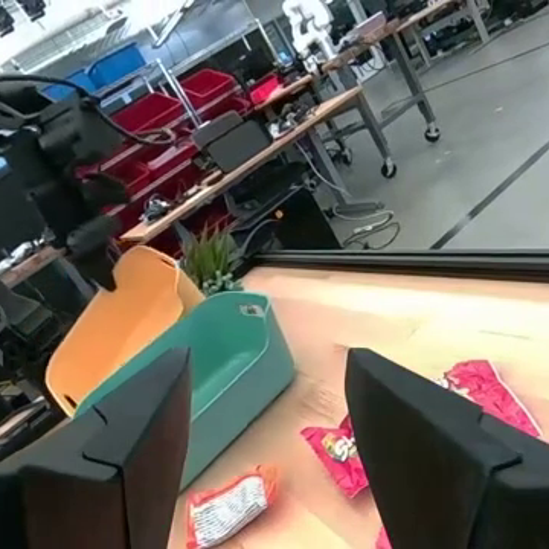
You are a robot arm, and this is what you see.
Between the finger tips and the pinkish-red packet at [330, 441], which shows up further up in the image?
the finger tips

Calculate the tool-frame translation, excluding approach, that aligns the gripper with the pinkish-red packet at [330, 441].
62mm to the right, 172mm down

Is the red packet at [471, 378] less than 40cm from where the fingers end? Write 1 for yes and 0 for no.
1

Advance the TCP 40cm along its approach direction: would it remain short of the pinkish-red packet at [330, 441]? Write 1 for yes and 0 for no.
0

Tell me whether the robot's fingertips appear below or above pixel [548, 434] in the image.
above

